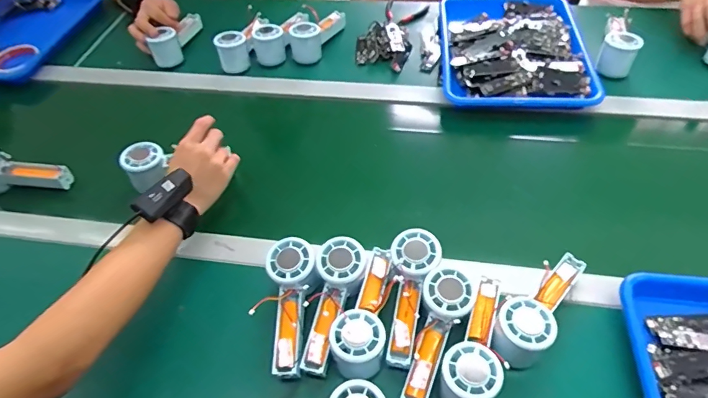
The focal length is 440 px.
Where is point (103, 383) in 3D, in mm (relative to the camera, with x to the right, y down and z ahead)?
(-277, 204, 496)

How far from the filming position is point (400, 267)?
1.659ft

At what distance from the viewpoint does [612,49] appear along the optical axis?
750 mm

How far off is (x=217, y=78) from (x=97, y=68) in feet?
0.92

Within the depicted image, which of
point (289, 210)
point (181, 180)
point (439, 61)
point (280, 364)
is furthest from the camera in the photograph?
point (289, 210)

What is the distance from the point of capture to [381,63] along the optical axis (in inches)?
32.80

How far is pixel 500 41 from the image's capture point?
77.2 centimetres

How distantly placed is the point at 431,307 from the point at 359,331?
8.2 centimetres

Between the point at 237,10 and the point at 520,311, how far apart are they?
95.2 cm

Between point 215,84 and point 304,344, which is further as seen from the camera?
point 215,84

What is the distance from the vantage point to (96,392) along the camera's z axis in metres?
0.49

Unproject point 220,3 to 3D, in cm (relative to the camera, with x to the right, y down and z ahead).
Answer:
(-31.8, -46.7, 106.2)

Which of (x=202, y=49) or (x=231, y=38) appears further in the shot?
(x=202, y=49)

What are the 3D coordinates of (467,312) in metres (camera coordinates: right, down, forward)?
(0.123, 0.122, 0.475)

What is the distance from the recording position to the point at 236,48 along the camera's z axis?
81.9 centimetres

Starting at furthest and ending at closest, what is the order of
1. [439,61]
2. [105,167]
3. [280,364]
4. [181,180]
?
[439,61] > [105,167] > [181,180] > [280,364]

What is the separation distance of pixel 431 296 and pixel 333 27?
1.989 ft

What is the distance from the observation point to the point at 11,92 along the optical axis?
0.89 m

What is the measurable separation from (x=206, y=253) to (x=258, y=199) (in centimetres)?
90.2

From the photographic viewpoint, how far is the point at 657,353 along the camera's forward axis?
0.47 m

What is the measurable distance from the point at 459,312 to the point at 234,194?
1.11m

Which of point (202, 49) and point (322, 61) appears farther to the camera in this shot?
point (202, 49)

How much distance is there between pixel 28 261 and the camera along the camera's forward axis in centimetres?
64.7
